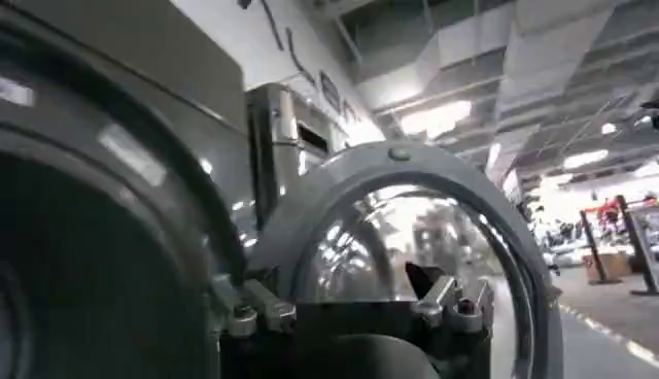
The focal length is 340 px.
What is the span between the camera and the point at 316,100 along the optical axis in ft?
11.79

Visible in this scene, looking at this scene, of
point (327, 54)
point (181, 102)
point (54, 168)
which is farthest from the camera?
point (327, 54)

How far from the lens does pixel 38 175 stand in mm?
281

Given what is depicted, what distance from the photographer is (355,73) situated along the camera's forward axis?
5.71 m

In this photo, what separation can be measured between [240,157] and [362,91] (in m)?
5.72

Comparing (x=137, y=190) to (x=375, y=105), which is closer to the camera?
(x=137, y=190)

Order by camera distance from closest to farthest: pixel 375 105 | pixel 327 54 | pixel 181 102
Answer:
1. pixel 181 102
2. pixel 327 54
3. pixel 375 105

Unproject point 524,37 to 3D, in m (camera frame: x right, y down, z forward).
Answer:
(2.898, -2.333, 5.032)

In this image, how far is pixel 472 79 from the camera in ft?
20.90

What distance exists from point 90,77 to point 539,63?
22.826 feet

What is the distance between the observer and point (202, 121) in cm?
44.1

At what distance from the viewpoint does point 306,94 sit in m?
3.30

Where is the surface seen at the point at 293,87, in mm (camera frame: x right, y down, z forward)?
(-327, -956, 3039)

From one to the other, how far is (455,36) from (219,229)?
19.741 feet

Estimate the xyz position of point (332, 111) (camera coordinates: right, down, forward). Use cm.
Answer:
(1.9, -98.8, 409.2)

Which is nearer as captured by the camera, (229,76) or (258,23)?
(229,76)

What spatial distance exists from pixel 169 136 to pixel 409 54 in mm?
5602

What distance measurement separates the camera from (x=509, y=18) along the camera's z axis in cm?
512.3

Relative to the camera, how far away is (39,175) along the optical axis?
0.28 m

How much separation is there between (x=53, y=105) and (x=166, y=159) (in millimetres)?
111

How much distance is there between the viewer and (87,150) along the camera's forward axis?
30.9 centimetres

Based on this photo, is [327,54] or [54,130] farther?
[327,54]

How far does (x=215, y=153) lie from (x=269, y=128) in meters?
0.22
